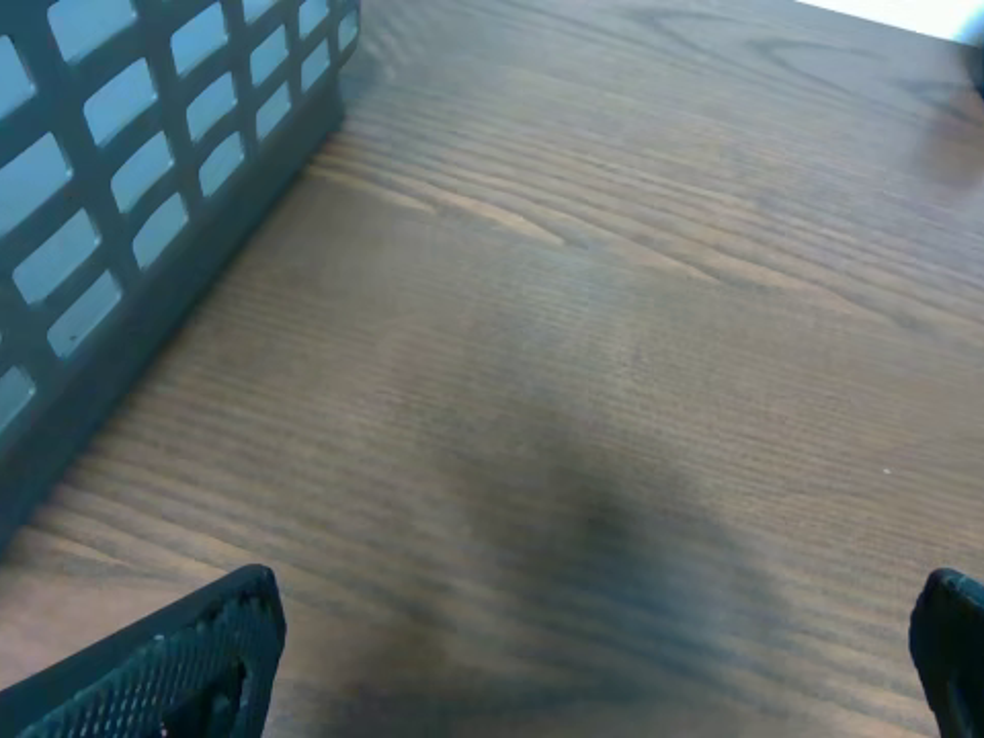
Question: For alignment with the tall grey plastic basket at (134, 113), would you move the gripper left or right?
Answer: left

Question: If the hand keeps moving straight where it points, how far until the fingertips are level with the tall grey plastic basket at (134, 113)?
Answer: 11.2 centimeters

